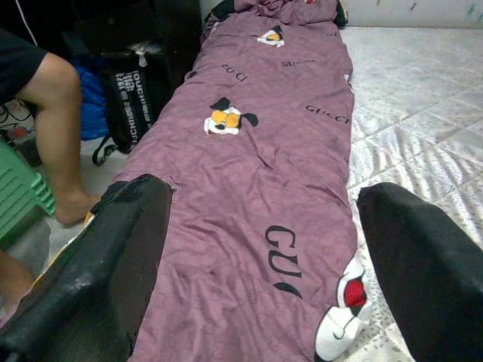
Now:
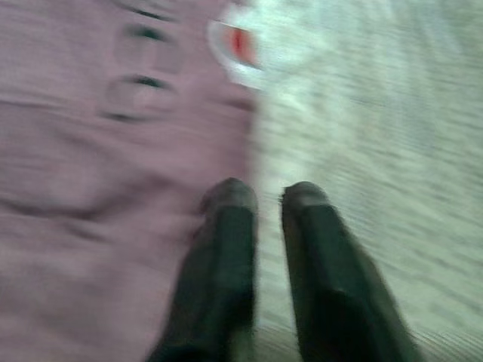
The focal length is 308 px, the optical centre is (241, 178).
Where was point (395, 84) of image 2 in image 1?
out of view
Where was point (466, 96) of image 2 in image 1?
out of view
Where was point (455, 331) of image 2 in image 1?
out of view
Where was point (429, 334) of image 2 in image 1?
out of view
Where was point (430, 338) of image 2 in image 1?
out of view
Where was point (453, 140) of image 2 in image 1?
out of view
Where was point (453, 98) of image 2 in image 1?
out of view
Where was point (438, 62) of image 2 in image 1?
out of view
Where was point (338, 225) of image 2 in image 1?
on the gripper
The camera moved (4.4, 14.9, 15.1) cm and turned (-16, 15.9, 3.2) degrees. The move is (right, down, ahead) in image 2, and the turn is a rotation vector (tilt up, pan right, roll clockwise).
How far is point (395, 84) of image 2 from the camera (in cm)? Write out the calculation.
Same point in image 1: out of view, so can't triangulate
Estimated depth ≈ 30.4 cm
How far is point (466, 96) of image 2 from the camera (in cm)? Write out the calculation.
Same point in image 1: out of view, so can't triangulate
Estimated depth ≈ 31.0 cm
